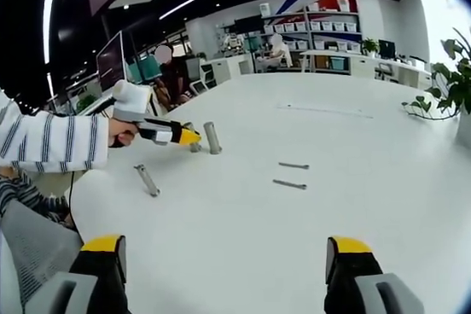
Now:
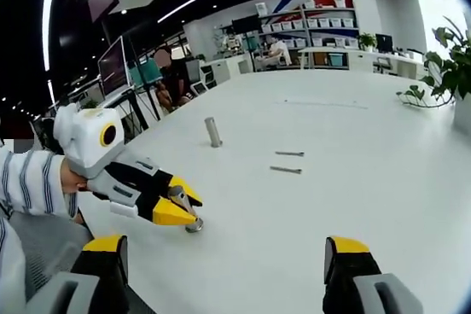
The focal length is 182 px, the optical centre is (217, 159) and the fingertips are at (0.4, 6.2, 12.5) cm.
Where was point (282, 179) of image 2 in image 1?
[284, 192]
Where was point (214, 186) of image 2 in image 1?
[212, 197]
